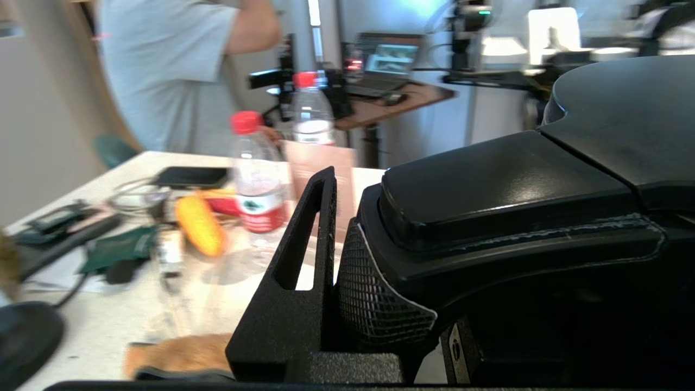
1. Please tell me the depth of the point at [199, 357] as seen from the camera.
Around 32.0 centimetres.
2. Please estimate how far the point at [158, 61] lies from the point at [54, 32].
About 131.3 centimetres, straight-line.
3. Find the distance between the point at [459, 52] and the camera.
135.4 centimetres.
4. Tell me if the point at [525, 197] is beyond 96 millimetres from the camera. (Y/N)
N.
